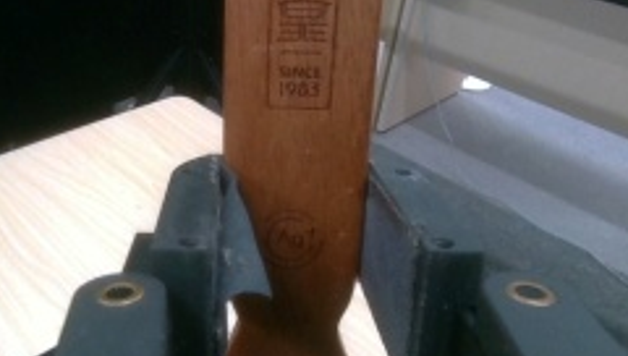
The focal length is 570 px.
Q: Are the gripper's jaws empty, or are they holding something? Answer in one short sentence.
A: They are holding the brown item between them.
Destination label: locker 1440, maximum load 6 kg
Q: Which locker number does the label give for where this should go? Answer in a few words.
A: Locker 1440
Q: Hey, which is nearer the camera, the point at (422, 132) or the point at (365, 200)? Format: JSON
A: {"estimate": "point at (365, 200)"}
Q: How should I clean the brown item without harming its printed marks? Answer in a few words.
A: Wipe gently, don't soak it
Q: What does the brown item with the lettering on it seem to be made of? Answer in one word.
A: Wood
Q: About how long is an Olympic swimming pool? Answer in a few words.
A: 50 metres
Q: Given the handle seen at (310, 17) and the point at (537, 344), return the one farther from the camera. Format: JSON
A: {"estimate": "handle seen at (310, 17)"}
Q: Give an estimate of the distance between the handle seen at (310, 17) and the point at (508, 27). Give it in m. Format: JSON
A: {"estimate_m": 1.477}
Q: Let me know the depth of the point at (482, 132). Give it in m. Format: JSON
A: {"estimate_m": 1.841}
